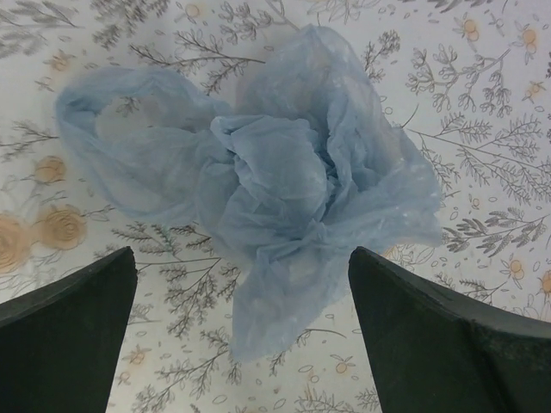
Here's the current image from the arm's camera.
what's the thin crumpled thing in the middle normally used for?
It looks like a thin plastic bag, normally used for carrying things or holding trash.
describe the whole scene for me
A crumpled, translucent light blue plastic bag lies on a pale surface printed with leafy sprigs and round yellowish-orange flowers or fruit. Two dark gripper fingers reach in from the lower left and lower right corners, and they aren't holding anything.
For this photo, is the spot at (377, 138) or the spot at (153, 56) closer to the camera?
The spot at (377, 138).
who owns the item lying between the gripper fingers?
Can't tell who owns the bag from this photo.
